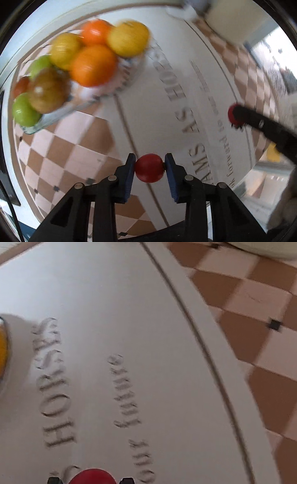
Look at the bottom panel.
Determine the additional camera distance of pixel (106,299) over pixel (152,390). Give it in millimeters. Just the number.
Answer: 55
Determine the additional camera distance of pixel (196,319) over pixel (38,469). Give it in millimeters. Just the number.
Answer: 44
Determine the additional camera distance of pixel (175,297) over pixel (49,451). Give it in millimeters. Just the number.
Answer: 53
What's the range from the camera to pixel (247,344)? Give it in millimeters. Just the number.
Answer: 210
